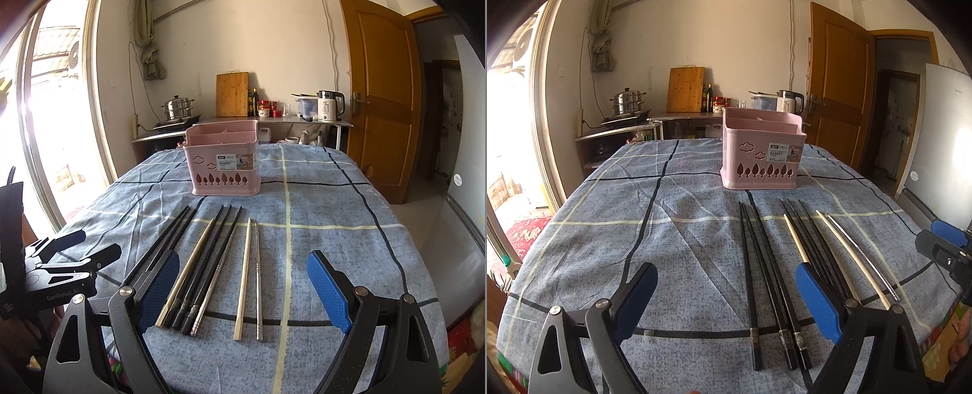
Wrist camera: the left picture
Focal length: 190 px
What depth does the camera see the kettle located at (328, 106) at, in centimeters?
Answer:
The kettle located at (328, 106) sits about 107.1 cm away.
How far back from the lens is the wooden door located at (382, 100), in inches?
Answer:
The camera is 38.9 in from the wooden door located at (382, 100).
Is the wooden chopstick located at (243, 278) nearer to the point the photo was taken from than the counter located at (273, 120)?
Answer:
Yes.
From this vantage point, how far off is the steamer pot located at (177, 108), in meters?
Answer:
The steamer pot located at (177, 108) sits about 1.389 m away.
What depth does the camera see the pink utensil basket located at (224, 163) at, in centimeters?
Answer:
The depth is 35.6 cm.
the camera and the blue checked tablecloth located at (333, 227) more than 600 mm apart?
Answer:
No.
